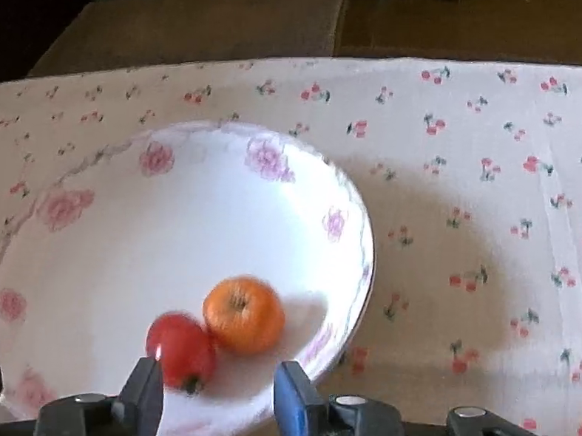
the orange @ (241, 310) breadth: 3.2 centimetres
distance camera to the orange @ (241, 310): 22.3 centimetres
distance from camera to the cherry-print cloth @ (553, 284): 22.5 centimetres
